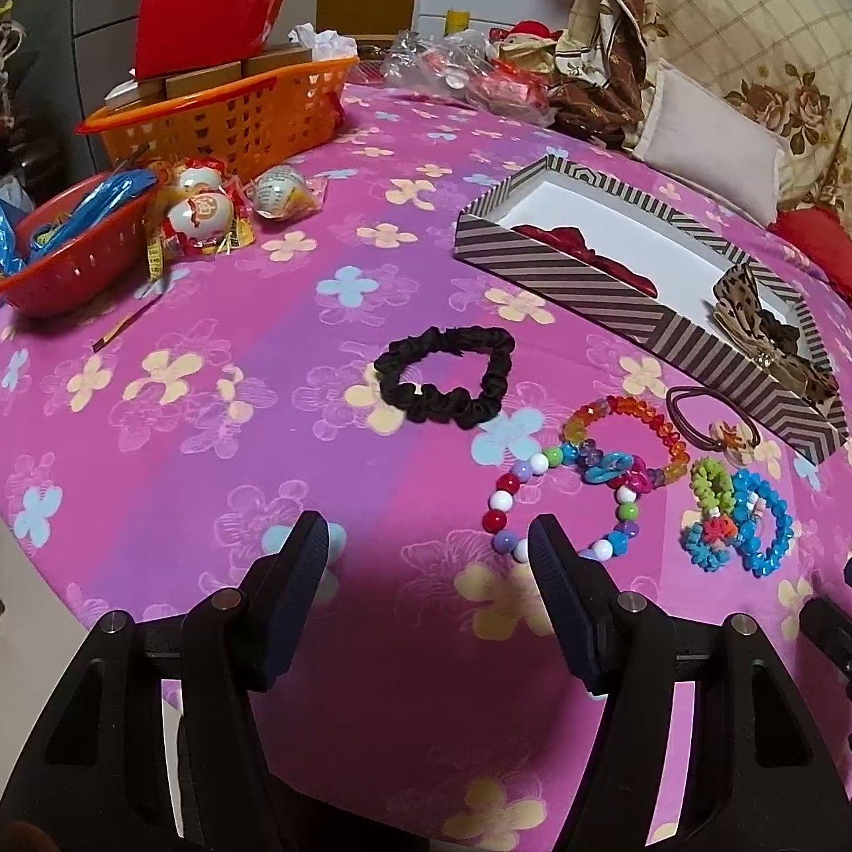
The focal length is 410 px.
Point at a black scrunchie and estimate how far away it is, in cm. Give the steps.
Location: (433, 405)
Opposite edges: (375, 362), (507, 382)
Span in the image = √((507 - 375)² + (382 - 362)²) = 134 px
Actual span ≈ 6.6 cm
Distance = focal length × actual span / span in the image = 410 × 6.6 / 134 = 20.2 cm
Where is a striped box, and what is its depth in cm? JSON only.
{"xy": [551, 273], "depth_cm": 24.0}
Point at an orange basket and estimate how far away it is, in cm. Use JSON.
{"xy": [257, 121], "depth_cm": 29.3}
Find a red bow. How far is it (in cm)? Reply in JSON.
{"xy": [569, 240], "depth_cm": 27.2}
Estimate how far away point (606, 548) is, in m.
0.155
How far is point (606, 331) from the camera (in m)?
0.248
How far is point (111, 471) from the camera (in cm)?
15.7
